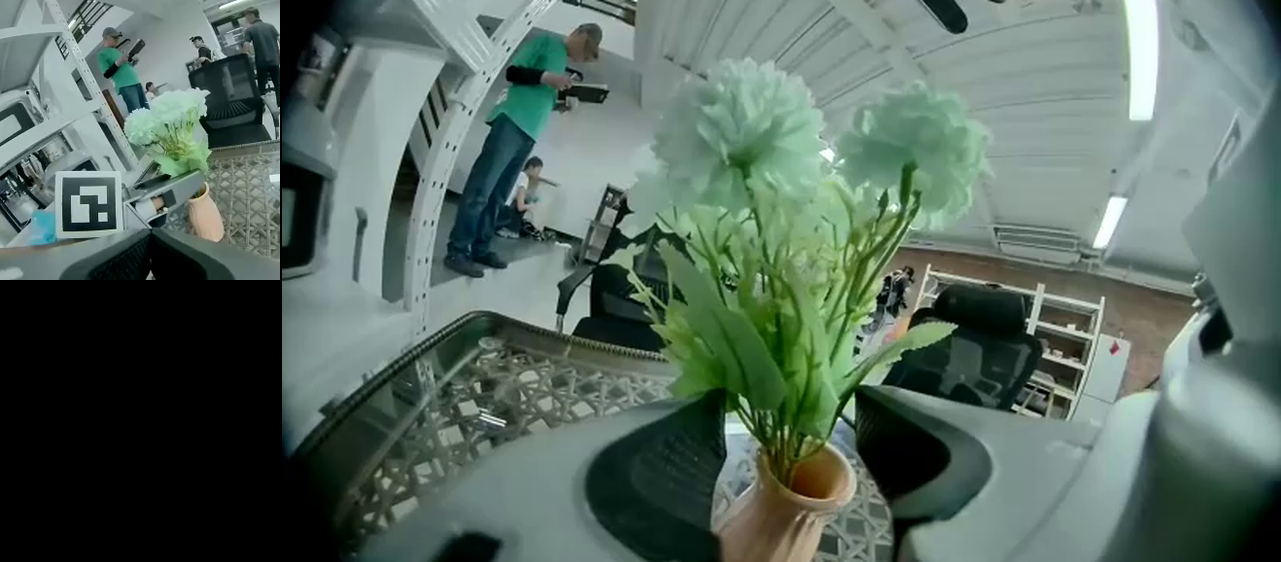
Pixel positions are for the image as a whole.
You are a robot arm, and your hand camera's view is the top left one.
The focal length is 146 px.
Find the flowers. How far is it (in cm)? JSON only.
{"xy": [172, 123], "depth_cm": 18.6}
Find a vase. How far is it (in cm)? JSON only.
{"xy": [205, 216], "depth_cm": 23.1}
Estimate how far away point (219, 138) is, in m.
1.060
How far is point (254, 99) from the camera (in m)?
0.859
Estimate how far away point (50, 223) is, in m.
0.499
